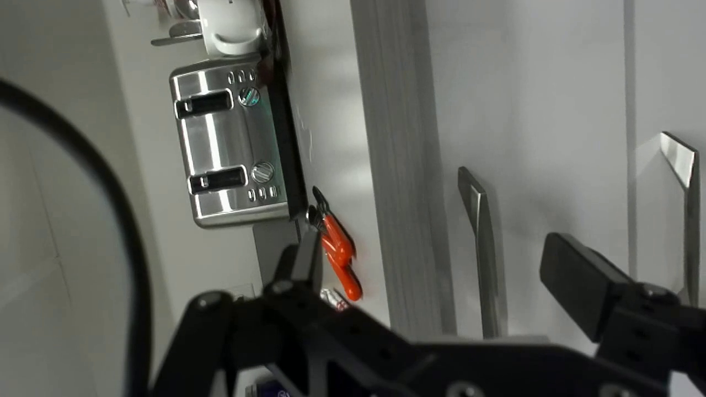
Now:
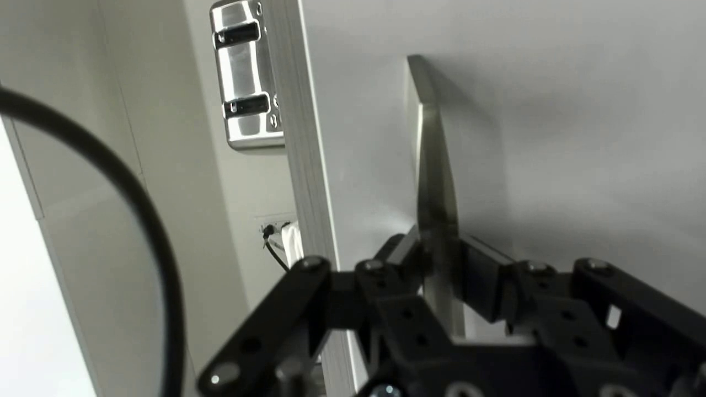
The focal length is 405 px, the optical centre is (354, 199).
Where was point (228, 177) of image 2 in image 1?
[168, 253]
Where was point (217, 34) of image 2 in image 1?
[182, 102]
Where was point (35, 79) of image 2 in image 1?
out of view
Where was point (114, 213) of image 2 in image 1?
[24, 312]
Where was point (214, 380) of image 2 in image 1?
on the gripper
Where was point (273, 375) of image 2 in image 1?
on the gripper
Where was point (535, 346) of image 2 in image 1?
on the gripper
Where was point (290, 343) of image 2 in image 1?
on the gripper
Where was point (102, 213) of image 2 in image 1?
[10, 314]
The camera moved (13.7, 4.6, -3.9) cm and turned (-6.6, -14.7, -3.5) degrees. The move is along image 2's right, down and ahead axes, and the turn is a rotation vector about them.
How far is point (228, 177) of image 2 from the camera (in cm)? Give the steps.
Same point in image 1: (168, 253)
Lens distortion: small
Without the rotation = (168, 253) rotated by (6.6, 14.7, 3.5) degrees = (282, 196)
Disparity in x = 282 - 228 = 54 px
Pixels from centre = 282 - 354 = -72 px
Depth = (focal length * move right - pixels from centre * move ahead) / disparity = (405 * 13.7 - (-72) * (-3.9)) / 54 = (5548.5 - 280.8) / 54 = 5267.7 / 54 = 97.5 cm
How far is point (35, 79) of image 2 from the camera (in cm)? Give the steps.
Same point in image 1: out of view, so can't triangulate
Depth: about 70.8 cm
